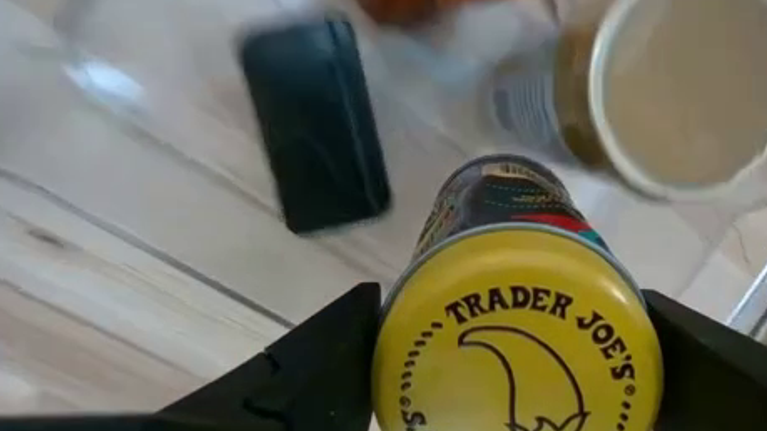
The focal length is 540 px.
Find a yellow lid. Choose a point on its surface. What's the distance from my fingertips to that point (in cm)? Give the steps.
Where the fingertips would meet: pixel (510, 308), depth ≈ 10.9 cm
Yellow lid: pixel (518, 358), depth ≈ 8.4 cm
Ahead = object depth - fingertip depth = 8.4 - 10.9 = -2.5 cm
Right of the fingertips ≈ -0.1 cm
Down from the fingertips ≈ 0.3 cm
Straight-line distance = √(ahead² + right² + down²) = √((-2.5)² + (-0.1)² + 0.3²) = 2.5 cm
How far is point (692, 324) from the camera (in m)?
0.08
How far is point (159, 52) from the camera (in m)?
0.21
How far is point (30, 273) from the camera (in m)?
0.22
